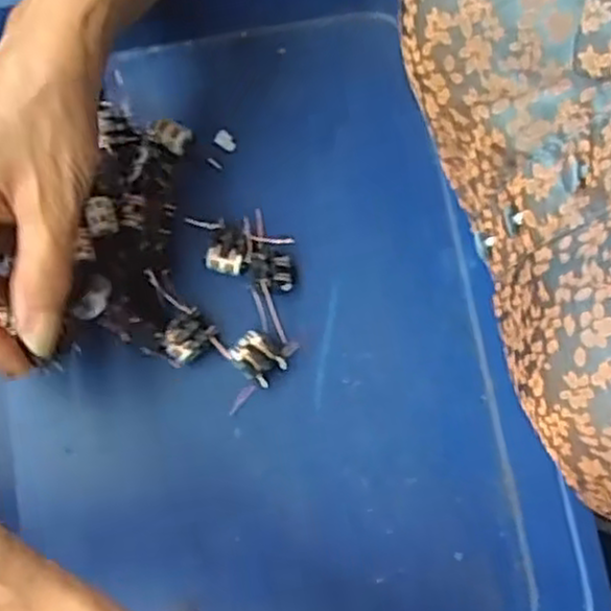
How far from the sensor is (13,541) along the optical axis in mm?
245

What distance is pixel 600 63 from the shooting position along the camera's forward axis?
227 mm

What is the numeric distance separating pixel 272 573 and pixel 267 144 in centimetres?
21.8

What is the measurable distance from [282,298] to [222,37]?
0.486 ft

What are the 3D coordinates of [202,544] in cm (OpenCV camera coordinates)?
(-4.9, 11.3, 35.6)

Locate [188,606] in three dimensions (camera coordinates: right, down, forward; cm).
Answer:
(-5.4, 13.9, 34.6)

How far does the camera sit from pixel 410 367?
385 millimetres

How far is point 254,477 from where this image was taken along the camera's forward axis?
37.1cm

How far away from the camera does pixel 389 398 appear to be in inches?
15.01

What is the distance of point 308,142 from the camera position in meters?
0.41

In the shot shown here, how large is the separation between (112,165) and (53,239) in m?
0.09

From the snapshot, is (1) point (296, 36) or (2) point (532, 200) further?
(1) point (296, 36)

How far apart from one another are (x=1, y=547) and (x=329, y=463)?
0.561 ft

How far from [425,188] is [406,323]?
0.07m

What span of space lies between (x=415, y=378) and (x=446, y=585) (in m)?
0.10

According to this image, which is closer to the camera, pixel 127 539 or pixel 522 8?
pixel 522 8

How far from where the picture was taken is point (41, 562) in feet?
0.80

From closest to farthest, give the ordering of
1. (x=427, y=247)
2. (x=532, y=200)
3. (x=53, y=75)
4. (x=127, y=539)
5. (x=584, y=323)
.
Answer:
(x=584, y=323) < (x=532, y=200) < (x=53, y=75) < (x=127, y=539) < (x=427, y=247)

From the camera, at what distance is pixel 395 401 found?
38.1cm

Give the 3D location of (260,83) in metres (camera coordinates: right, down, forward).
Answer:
(-0.024, -0.117, 0.430)

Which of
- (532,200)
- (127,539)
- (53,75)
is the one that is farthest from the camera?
(127,539)

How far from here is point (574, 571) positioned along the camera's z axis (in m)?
0.34
